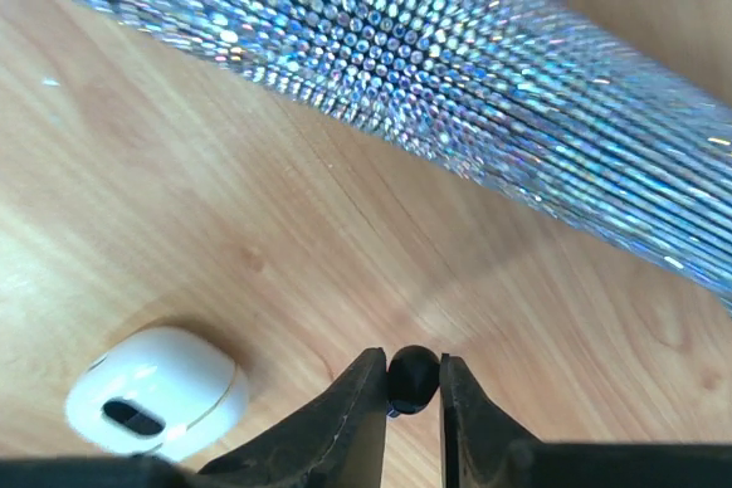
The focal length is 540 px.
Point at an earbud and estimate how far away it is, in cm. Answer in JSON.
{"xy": [159, 396], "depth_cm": 16.1}
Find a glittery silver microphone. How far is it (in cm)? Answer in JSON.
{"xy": [488, 82], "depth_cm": 9.5}
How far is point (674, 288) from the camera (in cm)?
18.4
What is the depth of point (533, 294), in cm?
18.0
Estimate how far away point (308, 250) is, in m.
0.161
